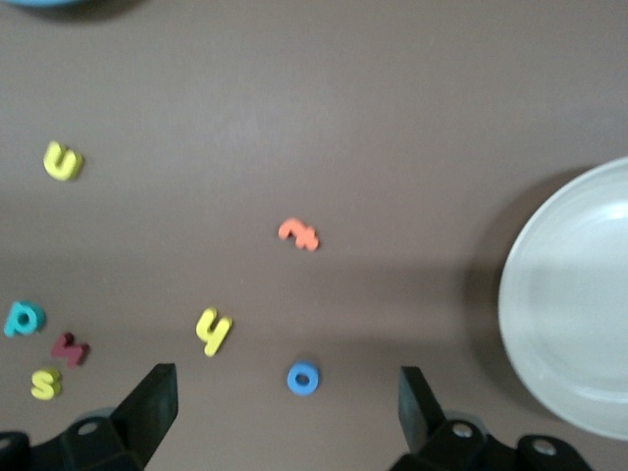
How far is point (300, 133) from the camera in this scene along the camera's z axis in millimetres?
288

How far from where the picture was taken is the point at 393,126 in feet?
0.922

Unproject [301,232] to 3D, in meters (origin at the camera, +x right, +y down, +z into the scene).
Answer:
(-0.011, -0.004, 0.288)

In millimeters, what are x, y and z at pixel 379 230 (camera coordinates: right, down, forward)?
(48, -5, 290)

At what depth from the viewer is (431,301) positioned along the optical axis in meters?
0.292

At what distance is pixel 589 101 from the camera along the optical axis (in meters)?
0.267

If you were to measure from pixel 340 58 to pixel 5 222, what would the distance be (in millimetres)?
306

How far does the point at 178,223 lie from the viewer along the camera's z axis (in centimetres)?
30.4

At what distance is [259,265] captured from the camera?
0.989 ft

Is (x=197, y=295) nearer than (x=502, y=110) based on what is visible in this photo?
No

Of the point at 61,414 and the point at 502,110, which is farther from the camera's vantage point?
the point at 61,414

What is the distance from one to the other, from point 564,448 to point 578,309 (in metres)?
0.222

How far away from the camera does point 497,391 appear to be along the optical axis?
0.294m

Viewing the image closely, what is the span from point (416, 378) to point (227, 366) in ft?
0.713

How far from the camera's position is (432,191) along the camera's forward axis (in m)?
0.283

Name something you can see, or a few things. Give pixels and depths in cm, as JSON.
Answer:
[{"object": "beige plate", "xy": [559, 294], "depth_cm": 27.5}]

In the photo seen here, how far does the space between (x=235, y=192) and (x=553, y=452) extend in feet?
0.833

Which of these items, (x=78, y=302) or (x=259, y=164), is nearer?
(x=259, y=164)
